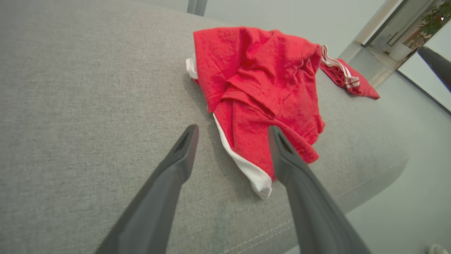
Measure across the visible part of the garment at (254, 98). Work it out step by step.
Actual size ≈ 17.4 cm
Opposite edges: (252, 28), (259, 194)
Size in pixels = √((259 - 252)² + (194 - 28)²) = 166 px
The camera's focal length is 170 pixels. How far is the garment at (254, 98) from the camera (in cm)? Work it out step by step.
Depth = focal length × actual size / size in pixels = 170 × 17.4 / 166 = 17.8 cm
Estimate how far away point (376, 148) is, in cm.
32.6
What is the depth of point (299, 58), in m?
0.193
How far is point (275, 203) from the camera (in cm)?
18.2
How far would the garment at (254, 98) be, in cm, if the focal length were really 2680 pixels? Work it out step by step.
Depth = focal length × actual size / size in pixels = 2680 × 17.4 / 166 = 280.9 cm
